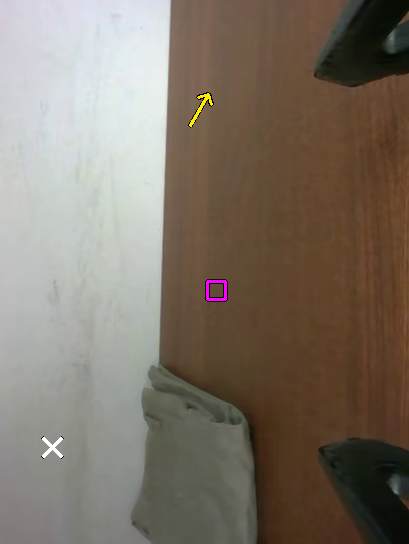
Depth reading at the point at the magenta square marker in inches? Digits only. 18.8
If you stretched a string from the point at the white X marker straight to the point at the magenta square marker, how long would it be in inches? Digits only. 13.7
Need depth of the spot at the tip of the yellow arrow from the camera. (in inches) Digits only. 20.0
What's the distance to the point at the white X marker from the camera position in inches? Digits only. 21.8
